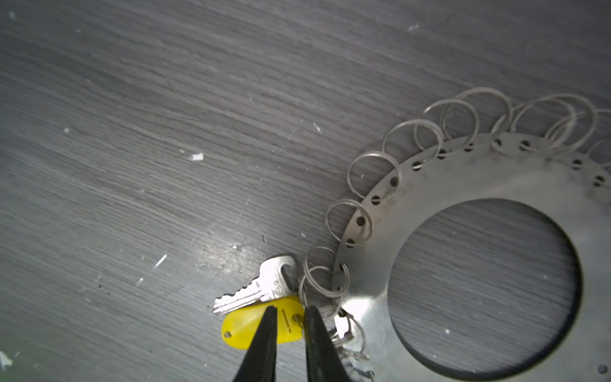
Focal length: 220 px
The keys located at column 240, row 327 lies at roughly 4.4 in from the camera.
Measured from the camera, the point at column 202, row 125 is 4.1 in away.
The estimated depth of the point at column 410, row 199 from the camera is 4.2 in.
